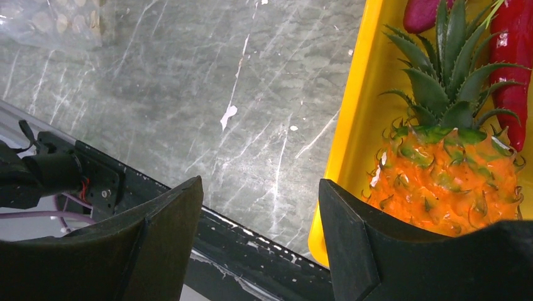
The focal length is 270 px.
- Q: lateral offset of the tray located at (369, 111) from the end effector's fingertips. Report lengths in m. Number only. Use signs: + is right.
= 0.094
- Relative to my fingertips, how far to the side is the food located at (445, 187), in m? Number only. Positive means right.
= 0.111
- find the forward offset of the tray from the fingertips along the gripper's pointing direction
Report lengths in m. Number only.
= 0.105
- Along the approach direction, how far must the gripper still advance to reach the food located at (445, 187), in m? Number only.
= 0.006
